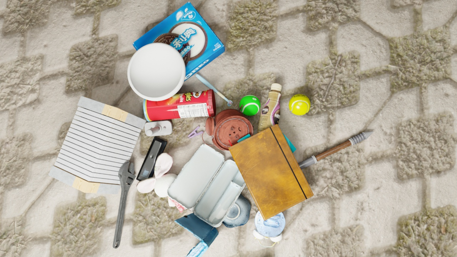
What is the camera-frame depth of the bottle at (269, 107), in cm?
101.5
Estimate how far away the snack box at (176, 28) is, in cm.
107.0
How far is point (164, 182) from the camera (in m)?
0.957
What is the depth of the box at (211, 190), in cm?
97.5
